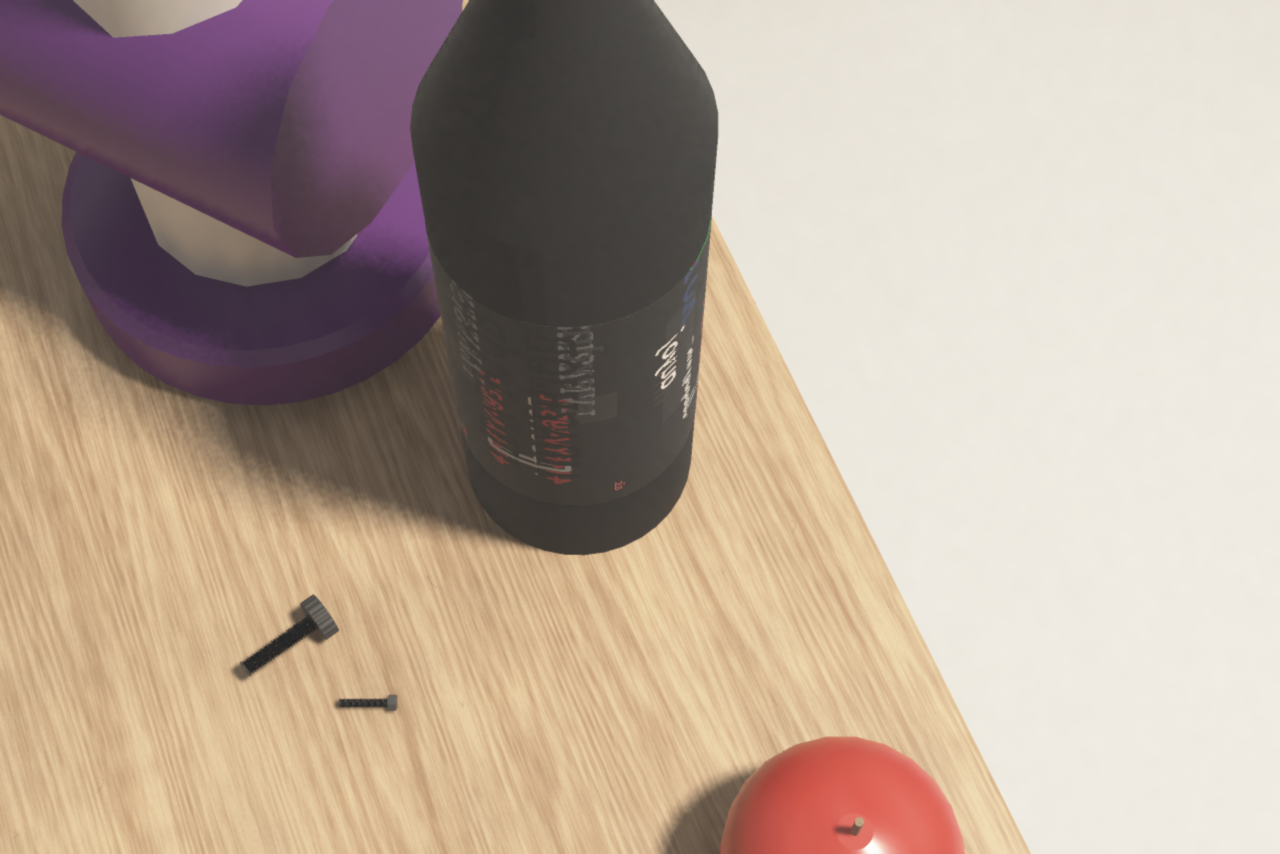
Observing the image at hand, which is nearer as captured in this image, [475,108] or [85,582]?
[475,108]

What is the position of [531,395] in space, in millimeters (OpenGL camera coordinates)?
(-30, 9, -501)

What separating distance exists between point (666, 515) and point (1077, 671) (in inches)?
37.57

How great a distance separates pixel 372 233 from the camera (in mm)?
613

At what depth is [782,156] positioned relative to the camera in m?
1.702

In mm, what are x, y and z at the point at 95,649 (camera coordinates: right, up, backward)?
(-174, -71, -582)

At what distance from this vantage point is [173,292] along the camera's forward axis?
60.1 cm

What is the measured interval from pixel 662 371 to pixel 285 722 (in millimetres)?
173

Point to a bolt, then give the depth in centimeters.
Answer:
[370, 702], 57.2 centimeters

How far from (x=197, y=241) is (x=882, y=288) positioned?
1116mm

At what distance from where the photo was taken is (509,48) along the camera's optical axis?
402mm

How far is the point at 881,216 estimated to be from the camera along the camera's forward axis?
1.673m

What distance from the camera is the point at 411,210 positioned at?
61.7cm

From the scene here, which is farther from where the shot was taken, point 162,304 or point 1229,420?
point 1229,420

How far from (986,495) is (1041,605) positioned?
106mm

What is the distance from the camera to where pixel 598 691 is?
578mm

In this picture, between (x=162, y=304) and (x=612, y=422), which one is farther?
(x=162, y=304)

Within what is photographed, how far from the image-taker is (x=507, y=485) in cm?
56.5
